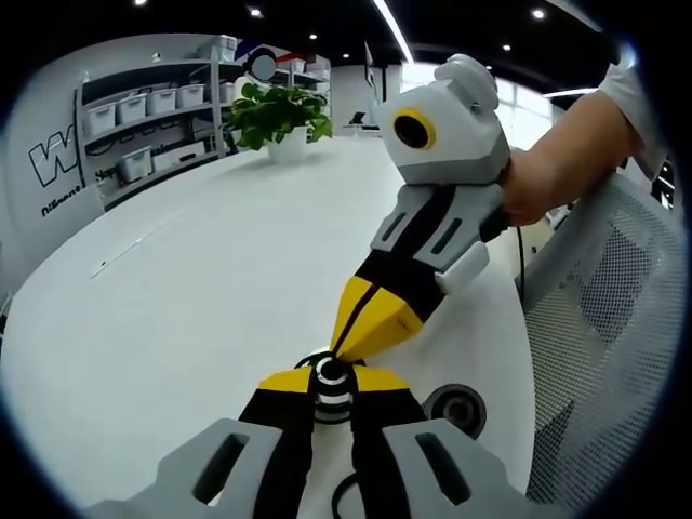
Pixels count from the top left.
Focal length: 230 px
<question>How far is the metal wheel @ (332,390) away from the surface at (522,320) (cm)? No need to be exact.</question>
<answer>about 19 centimeters</answer>
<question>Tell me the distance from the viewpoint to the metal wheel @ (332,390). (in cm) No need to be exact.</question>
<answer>about 11 centimeters</answer>
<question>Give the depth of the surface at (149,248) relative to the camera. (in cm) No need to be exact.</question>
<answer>about 28 centimeters</answer>
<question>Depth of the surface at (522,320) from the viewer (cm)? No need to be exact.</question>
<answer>about 16 centimeters</answer>
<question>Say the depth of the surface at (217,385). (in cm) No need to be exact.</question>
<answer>about 13 centimeters</answer>
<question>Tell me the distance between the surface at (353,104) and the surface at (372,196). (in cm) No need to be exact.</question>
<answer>about 494 centimeters</answer>
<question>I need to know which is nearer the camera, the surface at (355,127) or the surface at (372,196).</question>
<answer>the surface at (372,196)</answer>
